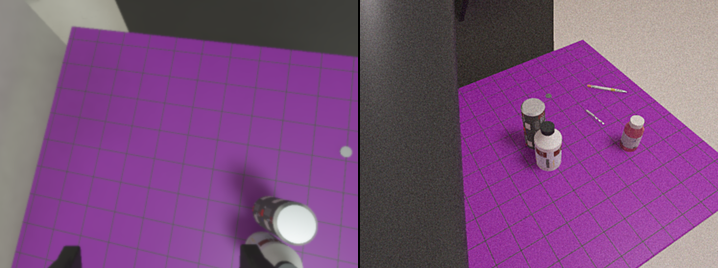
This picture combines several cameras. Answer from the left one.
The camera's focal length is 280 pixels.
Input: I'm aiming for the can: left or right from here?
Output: Right for the can.
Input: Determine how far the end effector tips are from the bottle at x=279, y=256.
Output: It's 0.304 metres.
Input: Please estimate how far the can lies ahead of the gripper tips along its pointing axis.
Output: Looks like 0.206 metres.
